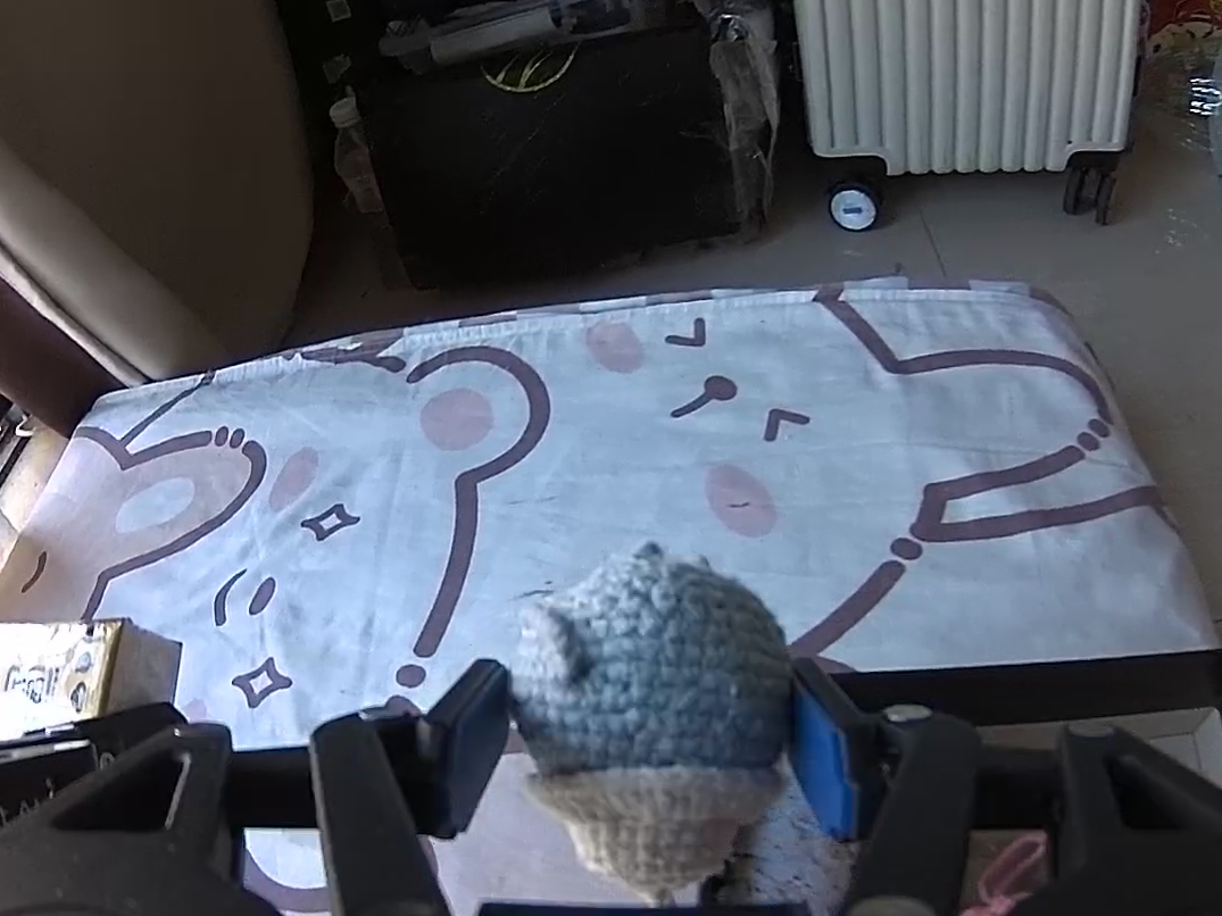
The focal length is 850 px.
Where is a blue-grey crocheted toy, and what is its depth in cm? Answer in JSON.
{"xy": [648, 673], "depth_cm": 11.8}
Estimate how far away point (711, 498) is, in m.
0.41
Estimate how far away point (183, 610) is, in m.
0.42
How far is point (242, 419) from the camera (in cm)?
51.4
